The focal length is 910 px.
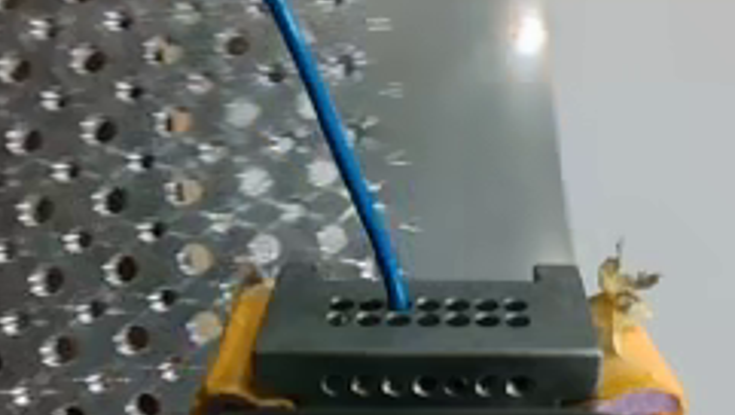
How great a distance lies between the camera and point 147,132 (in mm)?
269

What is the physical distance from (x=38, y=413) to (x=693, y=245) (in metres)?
0.204

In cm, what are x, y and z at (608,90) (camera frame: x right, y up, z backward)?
(7.6, 3.7, -28.6)

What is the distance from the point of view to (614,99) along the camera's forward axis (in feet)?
0.938

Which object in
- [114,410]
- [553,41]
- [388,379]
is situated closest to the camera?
[388,379]

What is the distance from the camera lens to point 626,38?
28.7 centimetres

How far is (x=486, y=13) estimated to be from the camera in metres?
0.280

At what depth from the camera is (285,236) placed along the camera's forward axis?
271mm

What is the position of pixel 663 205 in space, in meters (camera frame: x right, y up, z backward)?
(0.094, 0.001, -0.286)

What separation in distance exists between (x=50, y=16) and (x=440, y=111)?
0.375ft

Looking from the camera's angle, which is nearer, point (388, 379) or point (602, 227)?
point (388, 379)

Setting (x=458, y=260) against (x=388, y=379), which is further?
(x=458, y=260)

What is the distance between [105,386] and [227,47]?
10.4cm

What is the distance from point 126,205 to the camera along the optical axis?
0.877 feet

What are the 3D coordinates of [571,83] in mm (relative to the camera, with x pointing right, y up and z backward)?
(64, 39, -285)

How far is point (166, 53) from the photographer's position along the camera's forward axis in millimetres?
272

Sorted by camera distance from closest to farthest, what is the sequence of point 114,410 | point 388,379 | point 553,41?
1. point 388,379
2. point 114,410
3. point 553,41

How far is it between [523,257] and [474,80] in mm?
56

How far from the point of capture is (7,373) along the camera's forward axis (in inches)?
10.31

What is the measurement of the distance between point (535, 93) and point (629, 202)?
0.046 m

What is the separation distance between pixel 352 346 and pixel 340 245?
0.534ft

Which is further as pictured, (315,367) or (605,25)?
(605,25)

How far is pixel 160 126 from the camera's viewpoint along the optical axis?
270mm
